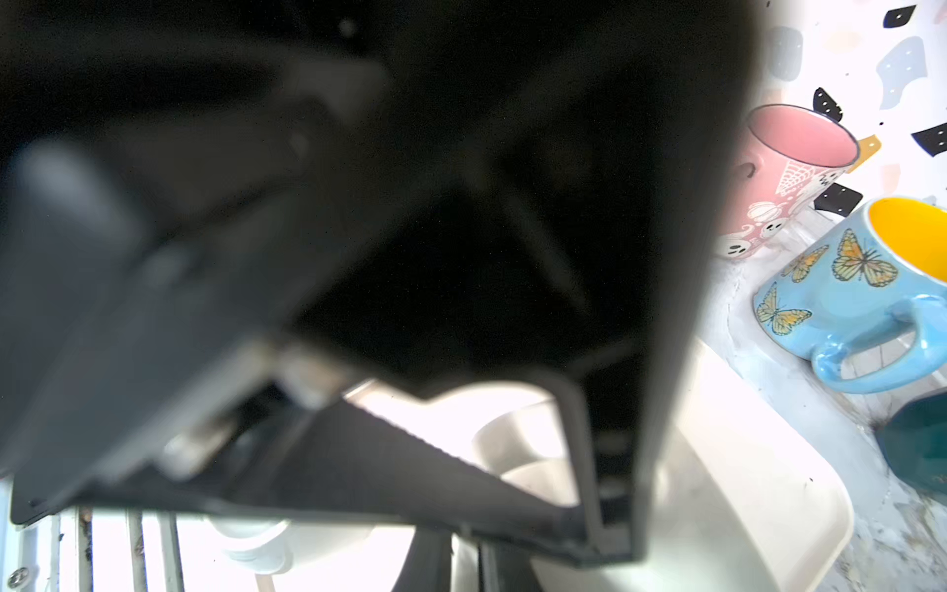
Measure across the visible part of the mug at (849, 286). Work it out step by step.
True size ≈ 12.4 cm
Opposite edges: (849, 217), (849, 392)
Size in the image = 392 - 217 = 175 px
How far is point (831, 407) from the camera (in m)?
0.286
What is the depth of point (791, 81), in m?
0.410
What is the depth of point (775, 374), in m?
0.300
